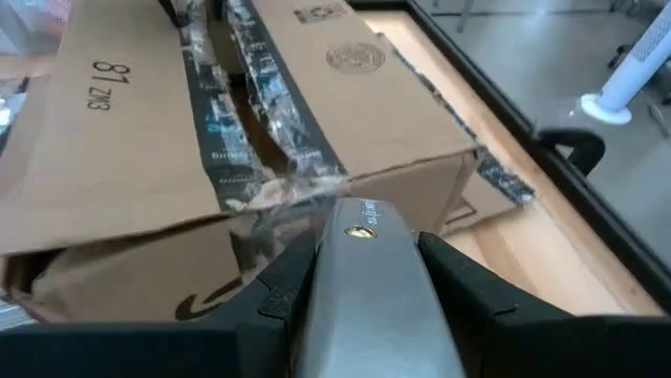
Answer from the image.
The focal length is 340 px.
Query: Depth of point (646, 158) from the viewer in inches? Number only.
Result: 69.7
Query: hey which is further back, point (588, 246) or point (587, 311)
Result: point (588, 246)
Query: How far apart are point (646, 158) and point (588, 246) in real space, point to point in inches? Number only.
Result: 79.4
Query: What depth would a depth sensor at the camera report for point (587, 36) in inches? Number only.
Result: 109.0
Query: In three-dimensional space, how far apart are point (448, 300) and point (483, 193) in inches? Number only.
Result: 12.2
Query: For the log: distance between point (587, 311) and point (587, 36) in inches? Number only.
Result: 133.6
